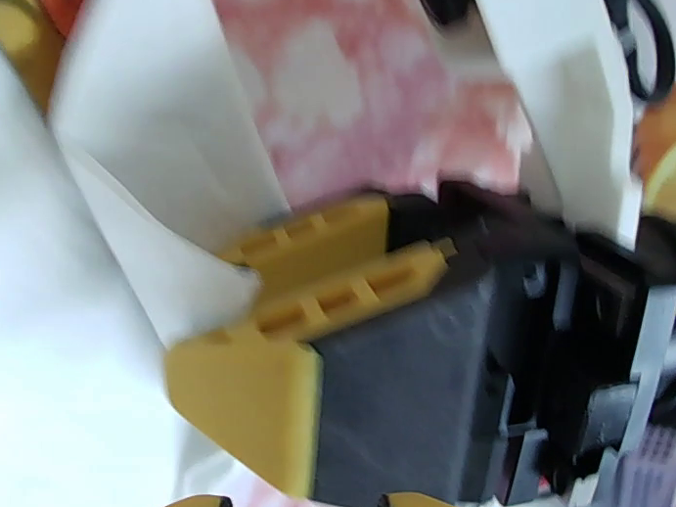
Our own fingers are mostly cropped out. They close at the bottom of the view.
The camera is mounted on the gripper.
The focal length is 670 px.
**Question:** you need to point at the knife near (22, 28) - up or down in your camera picture?
**Answer:** up

**Question:** How far are the tips of the gripper jaws from the napkin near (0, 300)? Give it in cm.
**Answer:** roughly 8.7 centimetres

**Question:** Operator check: the knife left or right of TCP?
**Answer:** left

